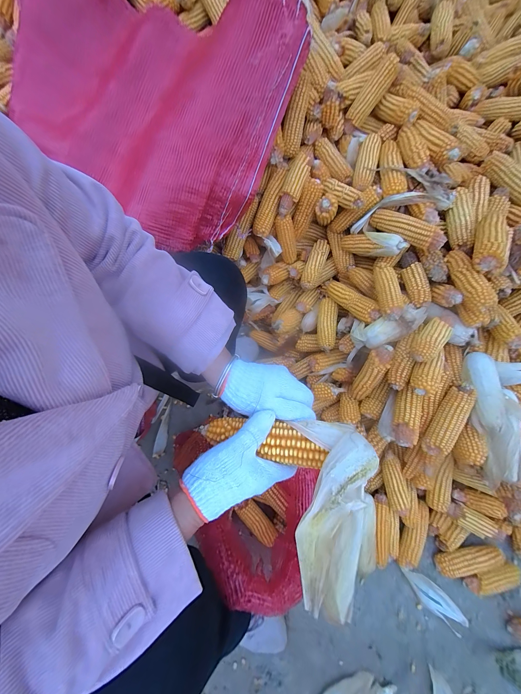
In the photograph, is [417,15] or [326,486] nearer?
[326,486]

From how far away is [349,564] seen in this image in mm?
263

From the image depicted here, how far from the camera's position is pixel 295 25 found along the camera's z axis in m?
0.450

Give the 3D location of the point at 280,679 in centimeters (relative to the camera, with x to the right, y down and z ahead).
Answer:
(4.1, 71.1, 56.6)

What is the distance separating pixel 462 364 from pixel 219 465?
1.814 ft

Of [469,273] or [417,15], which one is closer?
[469,273]

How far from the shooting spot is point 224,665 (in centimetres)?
57.6

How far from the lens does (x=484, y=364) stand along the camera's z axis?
541mm

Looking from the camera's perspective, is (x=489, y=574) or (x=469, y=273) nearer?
(x=469, y=273)

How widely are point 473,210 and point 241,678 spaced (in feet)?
3.639

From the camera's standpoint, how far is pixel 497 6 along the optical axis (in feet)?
2.554

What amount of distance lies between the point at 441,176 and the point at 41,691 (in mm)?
847

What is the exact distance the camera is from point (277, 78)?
1.499 ft

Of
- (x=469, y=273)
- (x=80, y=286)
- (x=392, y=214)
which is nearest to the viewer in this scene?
(x=80, y=286)

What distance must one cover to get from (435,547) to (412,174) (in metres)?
0.855

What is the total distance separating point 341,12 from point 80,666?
1.133 metres

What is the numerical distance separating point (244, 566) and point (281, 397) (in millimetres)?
350

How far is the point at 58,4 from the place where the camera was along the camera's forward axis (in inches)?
19.30

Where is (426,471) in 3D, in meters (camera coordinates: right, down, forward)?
(0.352, 0.264, 0.567)

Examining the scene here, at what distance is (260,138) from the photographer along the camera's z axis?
48.8 centimetres

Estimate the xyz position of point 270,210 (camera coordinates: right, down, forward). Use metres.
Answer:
(0.022, -0.321, 0.601)

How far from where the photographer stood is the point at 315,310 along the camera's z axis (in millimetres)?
700

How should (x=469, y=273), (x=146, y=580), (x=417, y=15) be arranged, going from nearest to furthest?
(x=146, y=580) → (x=469, y=273) → (x=417, y=15)
